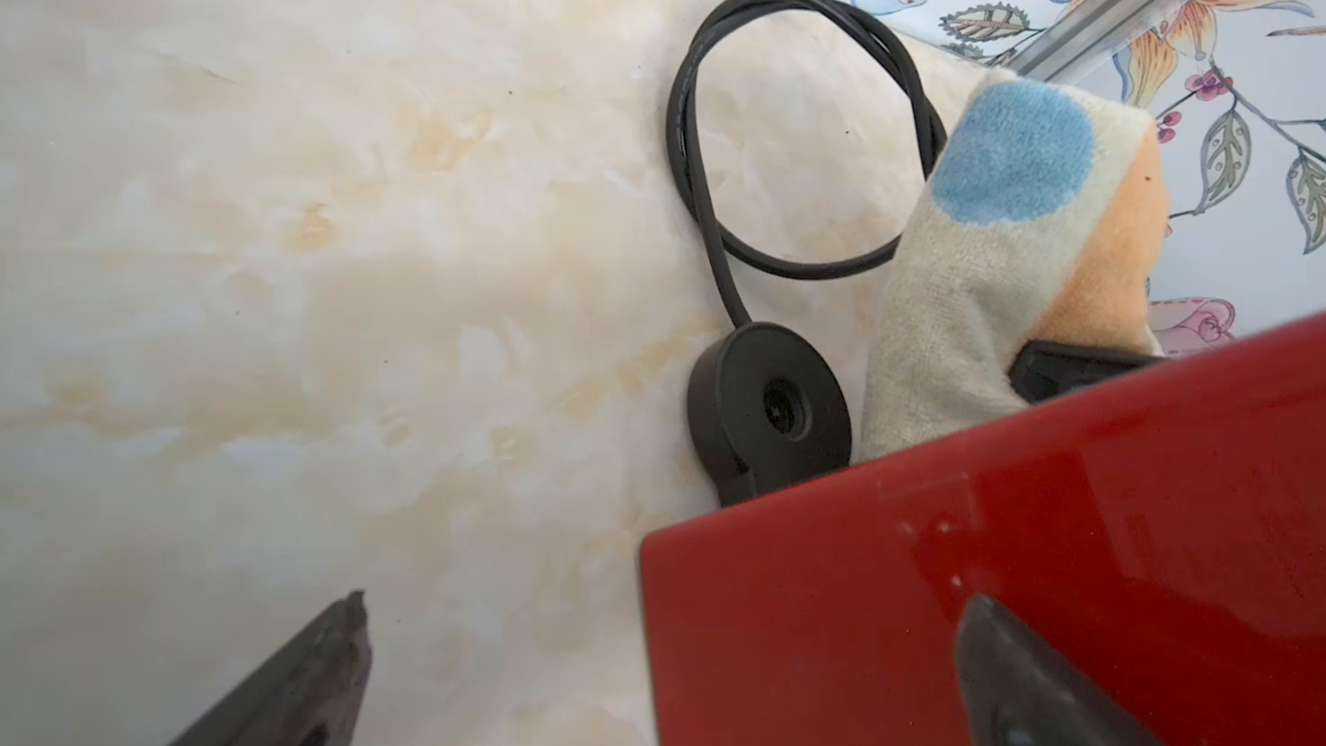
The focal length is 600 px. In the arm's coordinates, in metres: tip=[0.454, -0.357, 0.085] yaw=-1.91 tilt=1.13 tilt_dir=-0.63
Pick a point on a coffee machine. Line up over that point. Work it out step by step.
Coffee machine: pixel (1120, 560)
Going straight down, the gripper lands at: (515, 661)
Gap right in the image ~ 0.041 m
Gap up in the image ~ 0.006 m
Image right, in the arm's axes = (cos(yaw), sin(yaw)) = (cos(-1.91), sin(-1.91)) = (-0.333, -0.943)
Image up, in the arm's axes = (-sin(yaw), cos(yaw)) = (0.943, -0.333)
Move = gap right * image right + gap up * image up = 0.041 * (-0.333, -0.943) + 0.006 * (0.943, -0.333) = (-0.008, -0.041) m
Goal = tip + move = (0.454, -0.357) + (-0.008, -0.041) = (0.446, -0.398) m
Distance to move = sqrt((-0.008)**2 + (-0.041)**2) = 0.042 m
Lined up already (within 0.02 m)? 0.042 >= 0.02, so no
